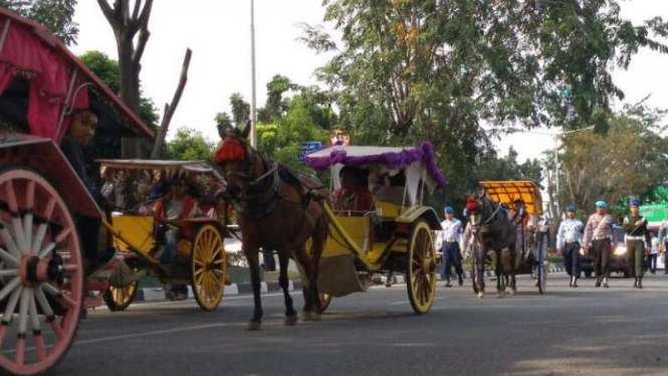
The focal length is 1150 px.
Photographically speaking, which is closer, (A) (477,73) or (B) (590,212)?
(A) (477,73)

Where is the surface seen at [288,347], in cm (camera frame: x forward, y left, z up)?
(953, 38, -132)

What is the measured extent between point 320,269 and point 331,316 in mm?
721

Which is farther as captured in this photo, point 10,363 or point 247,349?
point 247,349

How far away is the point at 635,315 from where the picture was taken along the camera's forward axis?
13281mm

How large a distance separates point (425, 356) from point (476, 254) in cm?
1046

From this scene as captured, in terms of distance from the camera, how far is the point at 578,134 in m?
60.9

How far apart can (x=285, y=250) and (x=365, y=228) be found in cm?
193

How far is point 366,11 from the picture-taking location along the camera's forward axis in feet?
103

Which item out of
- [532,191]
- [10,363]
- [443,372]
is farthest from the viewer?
[532,191]

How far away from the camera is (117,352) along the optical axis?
9.02m

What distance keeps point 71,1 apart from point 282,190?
11.8 m

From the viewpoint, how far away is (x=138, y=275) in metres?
13.2

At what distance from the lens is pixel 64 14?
72.4 ft

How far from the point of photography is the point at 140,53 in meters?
20.3

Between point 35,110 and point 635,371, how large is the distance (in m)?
4.55

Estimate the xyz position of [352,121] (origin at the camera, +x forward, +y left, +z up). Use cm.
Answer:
(3200, -50, 186)

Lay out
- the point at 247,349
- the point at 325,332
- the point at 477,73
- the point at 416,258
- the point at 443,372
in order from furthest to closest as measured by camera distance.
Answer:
1. the point at 477,73
2. the point at 416,258
3. the point at 325,332
4. the point at 247,349
5. the point at 443,372

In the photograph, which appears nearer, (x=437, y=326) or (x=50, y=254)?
(x=50, y=254)

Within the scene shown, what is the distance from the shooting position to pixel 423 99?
97.6ft

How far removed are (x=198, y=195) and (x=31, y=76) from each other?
7.44 meters

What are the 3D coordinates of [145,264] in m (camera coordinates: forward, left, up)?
(13.70, 2.26, -0.92)

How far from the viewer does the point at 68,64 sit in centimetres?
812
